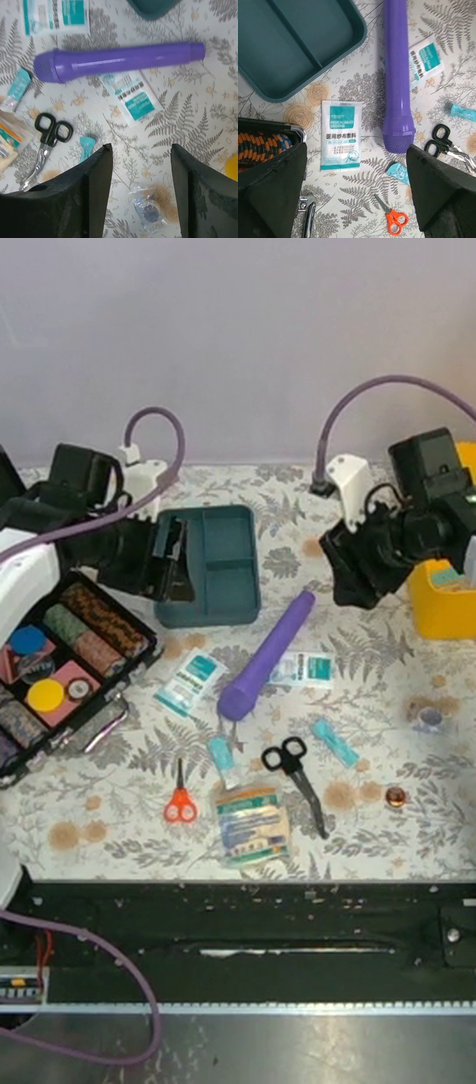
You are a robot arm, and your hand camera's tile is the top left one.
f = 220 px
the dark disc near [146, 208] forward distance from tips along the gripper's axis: 0.034 meters.
